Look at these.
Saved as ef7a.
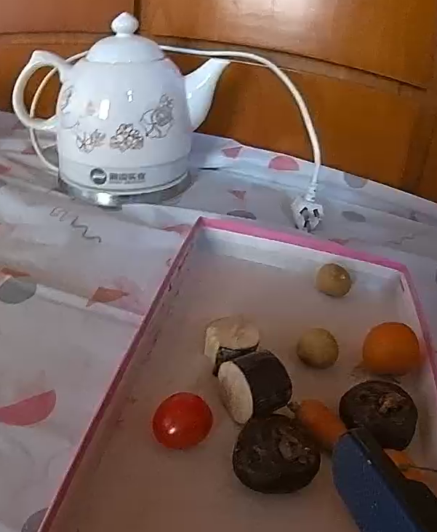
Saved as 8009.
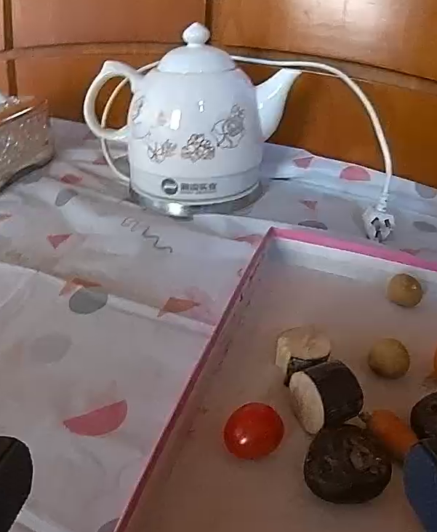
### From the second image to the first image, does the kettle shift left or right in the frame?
left

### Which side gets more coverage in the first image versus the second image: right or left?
right

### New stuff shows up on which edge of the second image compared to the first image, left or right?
left

